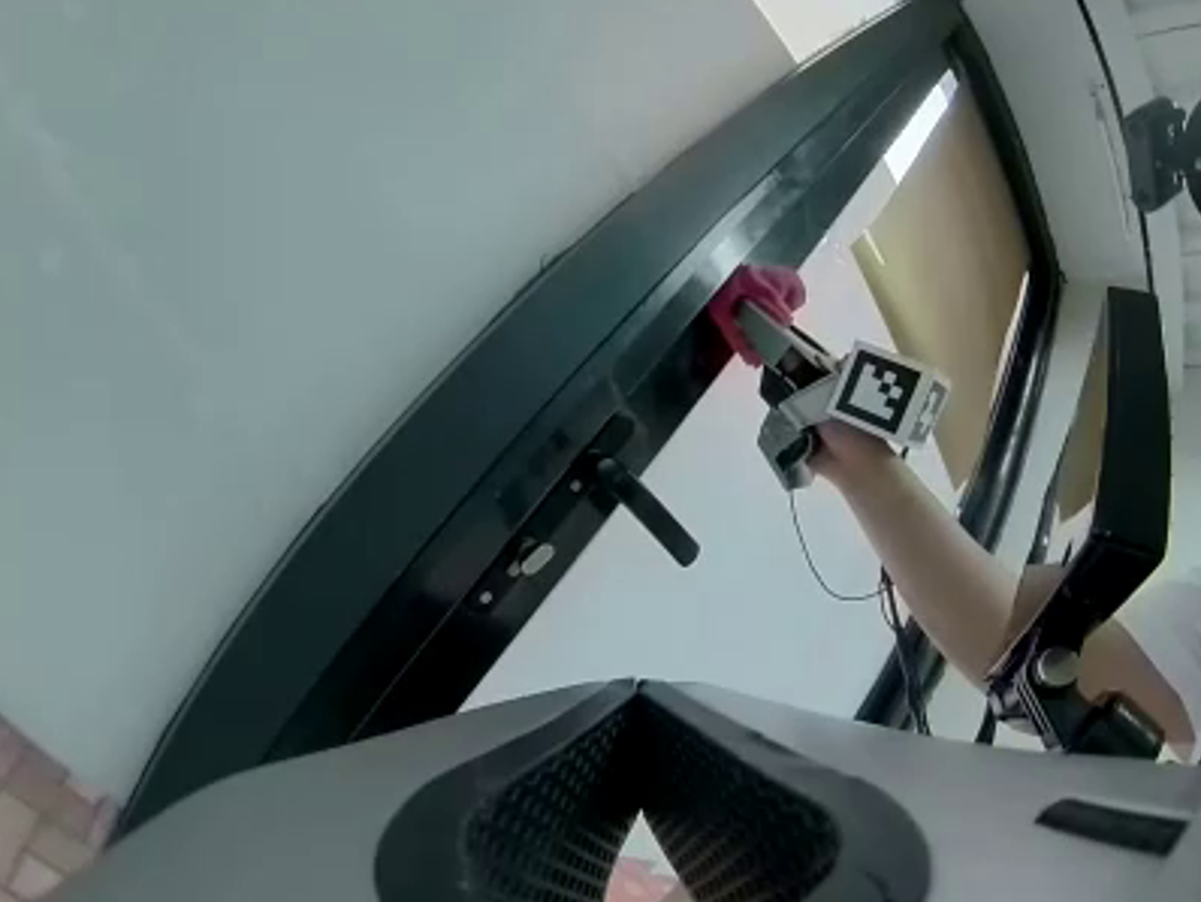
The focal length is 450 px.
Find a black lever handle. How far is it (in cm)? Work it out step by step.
Position in the image: (611, 475)
Endpoints: (595, 460), (695, 561)
Span in pixels = √((695 − 595)² + (561 − 460)²) = 142 px
True span ≈ 11.7 cm
Distance from the camera = focal length × true span ÷ span in pixels = 450 × 11.7 ÷ 142 = 37.1 cm
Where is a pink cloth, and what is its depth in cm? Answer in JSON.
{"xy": [774, 288], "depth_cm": 41.0}
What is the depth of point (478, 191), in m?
0.330
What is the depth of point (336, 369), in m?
0.288
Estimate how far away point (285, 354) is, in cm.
26.9
